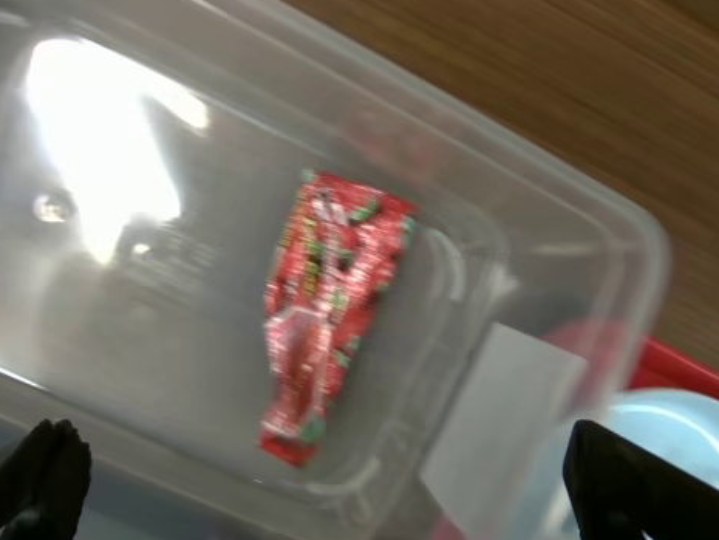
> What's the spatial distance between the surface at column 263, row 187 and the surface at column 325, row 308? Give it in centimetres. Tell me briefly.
About 6.7 centimetres apart.
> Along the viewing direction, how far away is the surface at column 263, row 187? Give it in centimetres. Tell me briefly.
Close to 24.6 centimetres.
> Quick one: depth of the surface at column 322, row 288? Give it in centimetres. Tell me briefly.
Depth: 24.3 centimetres.
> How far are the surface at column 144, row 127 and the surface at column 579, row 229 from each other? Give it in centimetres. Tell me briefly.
19.6 centimetres
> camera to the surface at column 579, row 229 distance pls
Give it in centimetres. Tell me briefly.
Approximately 18.4 centimetres.
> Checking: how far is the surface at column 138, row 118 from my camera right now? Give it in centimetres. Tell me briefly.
Estimated at 23.4 centimetres.
